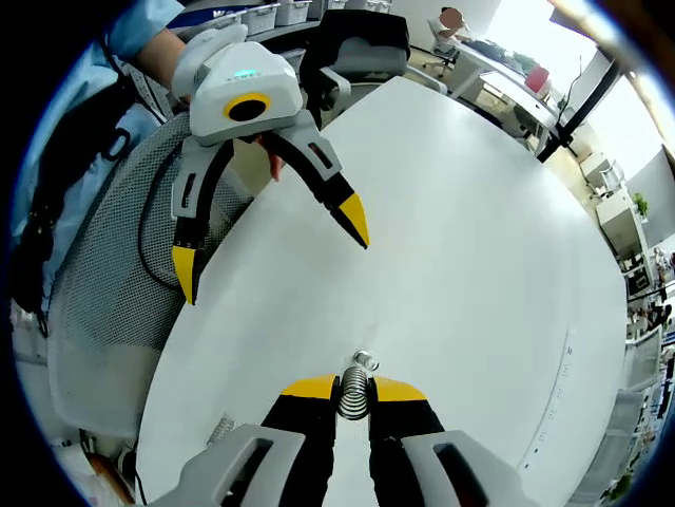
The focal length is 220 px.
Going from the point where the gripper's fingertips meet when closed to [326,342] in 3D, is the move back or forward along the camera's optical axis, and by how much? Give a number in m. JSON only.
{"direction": "forward", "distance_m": 0.101}

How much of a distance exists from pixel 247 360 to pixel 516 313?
361mm

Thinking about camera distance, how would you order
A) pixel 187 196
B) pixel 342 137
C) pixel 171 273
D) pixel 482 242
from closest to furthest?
pixel 187 196, pixel 171 273, pixel 482 242, pixel 342 137

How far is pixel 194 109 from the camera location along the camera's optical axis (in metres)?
0.08

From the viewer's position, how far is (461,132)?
0.36 meters

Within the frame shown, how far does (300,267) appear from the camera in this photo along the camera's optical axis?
0.809 feet

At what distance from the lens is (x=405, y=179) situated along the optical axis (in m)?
0.30

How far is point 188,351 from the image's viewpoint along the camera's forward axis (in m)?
0.20

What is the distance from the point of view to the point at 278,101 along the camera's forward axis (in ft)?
0.32

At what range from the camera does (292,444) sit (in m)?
0.05

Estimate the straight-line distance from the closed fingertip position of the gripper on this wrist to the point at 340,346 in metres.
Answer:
0.10

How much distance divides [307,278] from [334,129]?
0.26 metres

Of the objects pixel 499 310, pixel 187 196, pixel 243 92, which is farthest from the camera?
pixel 499 310

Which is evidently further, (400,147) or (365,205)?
(400,147)

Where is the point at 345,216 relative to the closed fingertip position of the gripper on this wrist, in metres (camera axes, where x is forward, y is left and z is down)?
(0.051, 0.006, -0.105)

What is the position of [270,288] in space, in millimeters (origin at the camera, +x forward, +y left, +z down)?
(236, 85, 21)

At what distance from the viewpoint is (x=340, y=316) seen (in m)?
0.24

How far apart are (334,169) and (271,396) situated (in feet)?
0.75

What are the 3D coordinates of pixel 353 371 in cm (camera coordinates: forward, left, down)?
(11.2, -0.3, 5.4)

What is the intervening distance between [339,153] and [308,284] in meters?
0.20

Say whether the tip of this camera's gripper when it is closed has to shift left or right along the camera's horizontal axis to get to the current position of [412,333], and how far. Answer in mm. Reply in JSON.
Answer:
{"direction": "right", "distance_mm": 69}

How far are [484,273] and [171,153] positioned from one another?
419mm

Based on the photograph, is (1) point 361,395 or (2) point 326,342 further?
(2) point 326,342

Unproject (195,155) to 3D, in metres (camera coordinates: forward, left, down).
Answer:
(0.120, 0.111, -0.084)

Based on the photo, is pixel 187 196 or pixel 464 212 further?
pixel 464 212

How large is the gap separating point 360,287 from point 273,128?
0.18 m

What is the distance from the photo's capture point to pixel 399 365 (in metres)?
0.23
